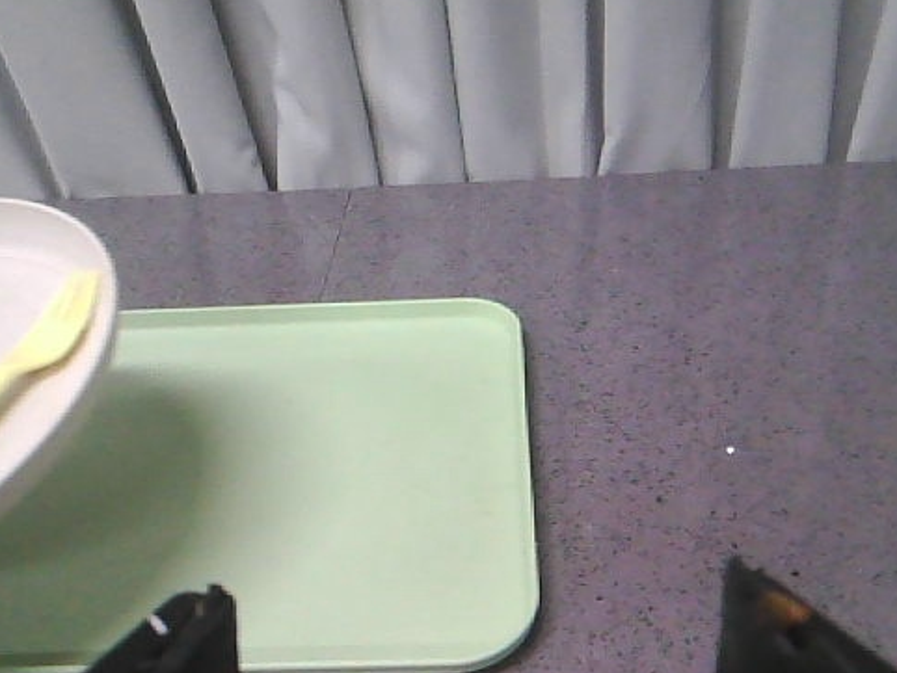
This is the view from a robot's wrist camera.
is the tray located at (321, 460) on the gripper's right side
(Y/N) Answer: N
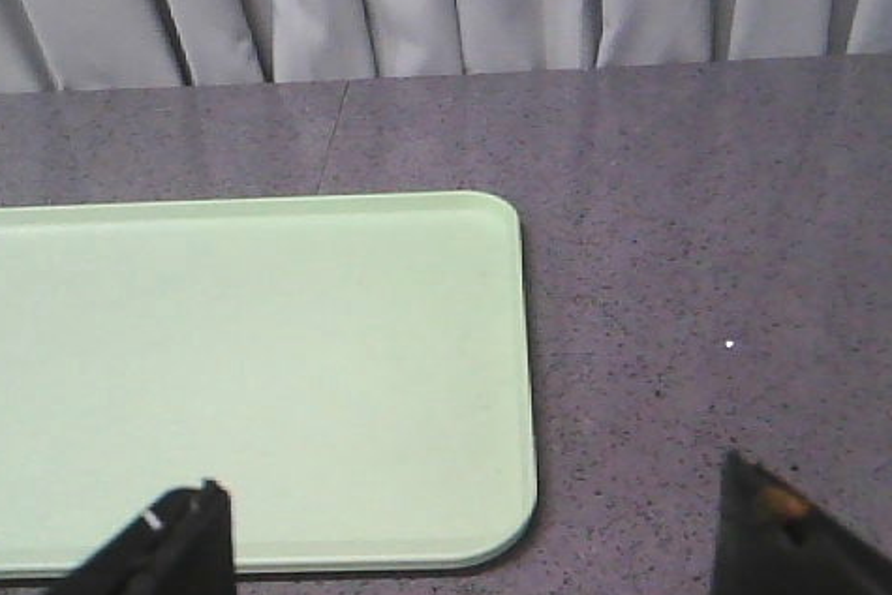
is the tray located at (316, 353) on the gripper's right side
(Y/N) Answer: N
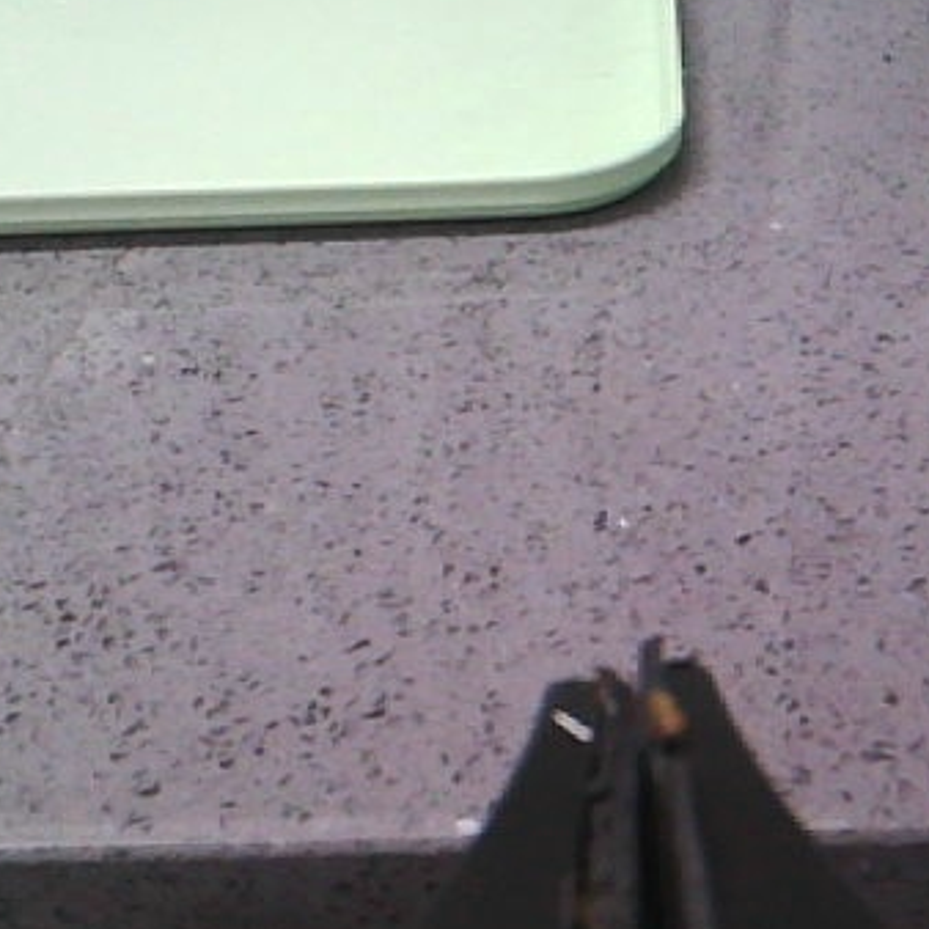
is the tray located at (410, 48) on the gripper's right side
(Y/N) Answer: N
